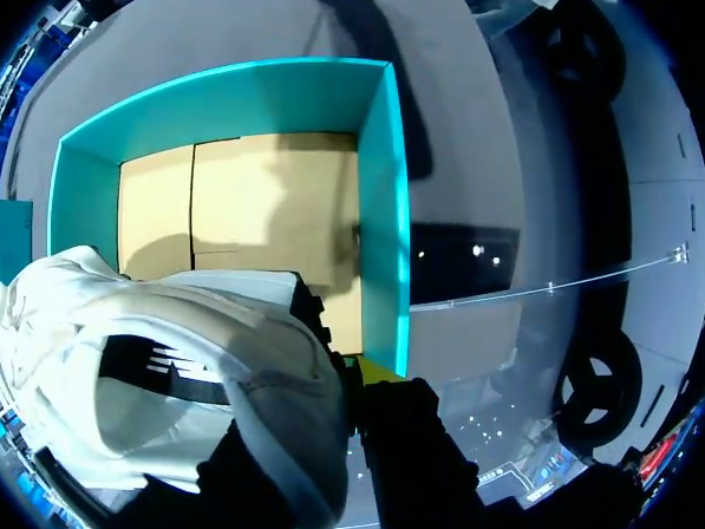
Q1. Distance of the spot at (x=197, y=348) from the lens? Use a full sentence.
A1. The distance between the lens and the spot at (x=197, y=348) is 6.7 cm.

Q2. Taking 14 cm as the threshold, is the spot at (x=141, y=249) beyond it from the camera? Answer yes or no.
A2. yes

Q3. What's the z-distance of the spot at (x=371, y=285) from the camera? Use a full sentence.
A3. From where the picture was taken, the spot at (x=371, y=285) is about 24.8 cm away.

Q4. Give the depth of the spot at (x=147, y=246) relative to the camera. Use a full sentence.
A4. The distance from the camera to the spot at (x=147, y=246) is 25.2 cm.

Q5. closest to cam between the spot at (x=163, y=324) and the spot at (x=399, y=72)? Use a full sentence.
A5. The nearer to the camera, of the spot at (x=163, y=324) and the spot at (x=399, y=72), is the spot at (x=163, y=324).

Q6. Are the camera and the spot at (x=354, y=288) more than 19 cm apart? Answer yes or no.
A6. yes

